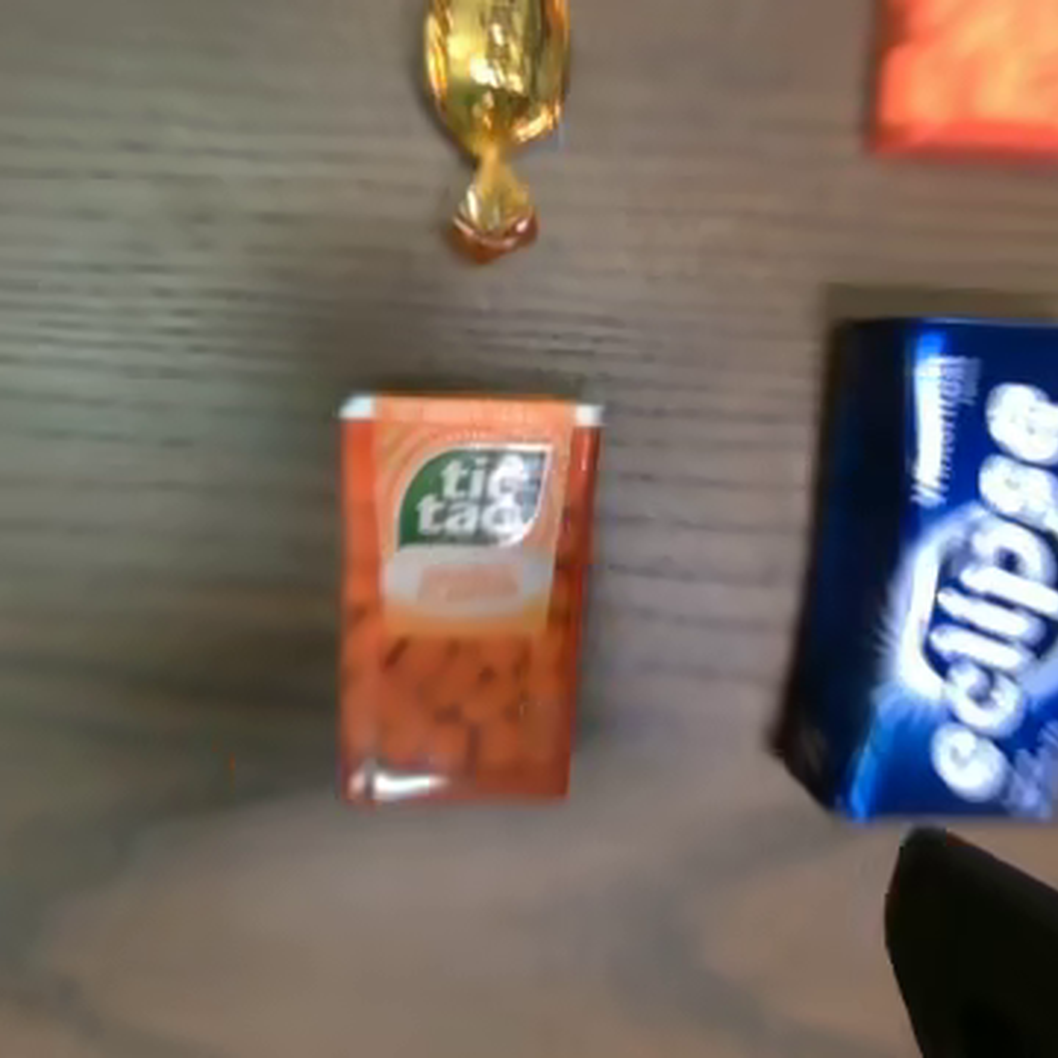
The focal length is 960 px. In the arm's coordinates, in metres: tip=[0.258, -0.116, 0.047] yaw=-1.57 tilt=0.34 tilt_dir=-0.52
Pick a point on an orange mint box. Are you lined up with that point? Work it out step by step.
Orange mint box: pixel (468, 601)
Where the gripper would land: (379, 732)
Gap right in the picture ≈ 0.012 m
Gap up in the picture ≈ 0.020 m
Picture right, in the arm's axes = (cos(yaw), sin(yaw)) = (cos(-1.57), sin(-1.57)) = (0.001, -1.000)
Picture up, in the arm's axes = (-sin(yaw), cos(yaw)) = (1.000, 0.001)
Move = gap right × picture right + gap up × picture up = 0.012 × (0.001, -1.000) + 0.020 × (1.000, 0.001) = (0.020, -0.012) m
Target = tip + move = (0.258, -0.116) + (0.020, -0.012) = (0.278, -0.128) m
Distance to move = √(0.020² + (-0.012)²) = 0.023 m
Lined up (within 0.02 m)? 0.023 ≥ 0.02, so no
